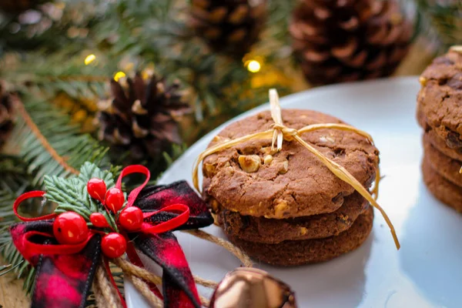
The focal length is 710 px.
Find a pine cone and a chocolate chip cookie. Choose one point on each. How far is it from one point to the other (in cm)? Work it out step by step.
Pine cone: at (142, 117), depth ≈ 33.7 cm
Chocolate chip cookie: at (286, 168), depth ≈ 28.0 cm
Offset in the image plane ≈ 6.8 cm
Depth offset = 33.7 - 28.0 = 5.7 cm
Straight-line distance = √(offset in the image plane² + depth offset²) = √(6.8² + 5.7²) = 8.9 cm
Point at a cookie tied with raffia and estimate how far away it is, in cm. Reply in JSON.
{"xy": [292, 185], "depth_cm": 27.2}
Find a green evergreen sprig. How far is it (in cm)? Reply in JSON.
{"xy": [78, 192], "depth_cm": 27.5}
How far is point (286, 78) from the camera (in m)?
0.43
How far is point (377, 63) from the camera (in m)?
0.38
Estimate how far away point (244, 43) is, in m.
0.42
